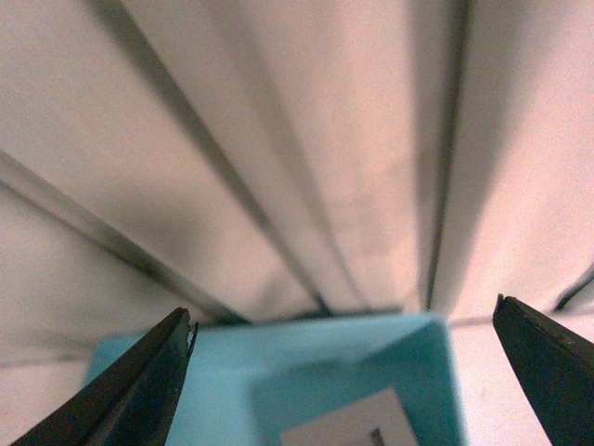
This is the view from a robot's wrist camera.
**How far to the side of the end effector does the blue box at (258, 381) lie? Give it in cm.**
4.8 left

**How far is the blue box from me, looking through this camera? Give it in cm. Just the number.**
37.3

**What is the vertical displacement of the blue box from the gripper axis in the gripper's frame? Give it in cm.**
25.2 down

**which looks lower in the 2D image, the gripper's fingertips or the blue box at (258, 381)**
the blue box at (258, 381)

